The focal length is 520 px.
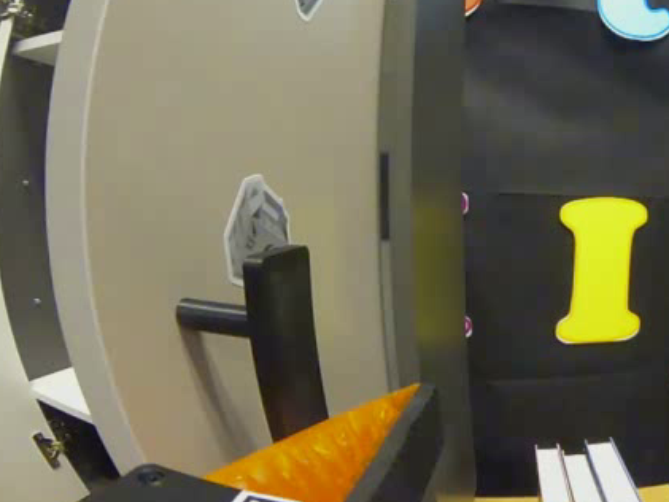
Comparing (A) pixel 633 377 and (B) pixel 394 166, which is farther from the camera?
(A) pixel 633 377

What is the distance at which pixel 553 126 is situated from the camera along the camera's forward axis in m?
0.824

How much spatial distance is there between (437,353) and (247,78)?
12.16 inches

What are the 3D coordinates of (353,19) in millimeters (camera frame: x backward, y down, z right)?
(-270, -149, 3)

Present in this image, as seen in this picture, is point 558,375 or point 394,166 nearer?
point 394,166

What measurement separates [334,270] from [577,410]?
0.853m

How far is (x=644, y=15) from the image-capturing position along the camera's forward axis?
0.732 m

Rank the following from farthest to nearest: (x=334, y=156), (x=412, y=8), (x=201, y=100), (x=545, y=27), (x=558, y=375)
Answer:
1. (x=558, y=375)
2. (x=545, y=27)
3. (x=412, y=8)
4. (x=334, y=156)
5. (x=201, y=100)

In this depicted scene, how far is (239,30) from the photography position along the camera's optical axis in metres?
0.169

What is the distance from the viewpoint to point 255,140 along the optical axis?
0.192 metres

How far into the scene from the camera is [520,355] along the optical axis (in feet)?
2.965

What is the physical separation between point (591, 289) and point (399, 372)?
661 mm

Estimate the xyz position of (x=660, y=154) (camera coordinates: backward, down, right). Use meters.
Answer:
(-0.783, -0.192, 0.597)

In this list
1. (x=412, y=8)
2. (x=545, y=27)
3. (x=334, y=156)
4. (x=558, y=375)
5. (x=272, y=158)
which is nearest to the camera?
(x=272, y=158)

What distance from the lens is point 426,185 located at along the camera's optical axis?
0.373 metres

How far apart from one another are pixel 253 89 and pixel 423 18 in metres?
0.212

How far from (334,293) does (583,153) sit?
74.0cm

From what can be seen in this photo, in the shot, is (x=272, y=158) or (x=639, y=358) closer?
(x=272, y=158)

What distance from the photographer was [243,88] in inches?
7.06

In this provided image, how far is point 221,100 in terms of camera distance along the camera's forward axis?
0.550ft

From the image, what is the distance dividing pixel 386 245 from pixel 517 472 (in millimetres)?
863

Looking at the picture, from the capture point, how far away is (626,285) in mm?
838

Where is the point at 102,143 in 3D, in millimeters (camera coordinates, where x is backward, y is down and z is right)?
(-119, -26, -62)
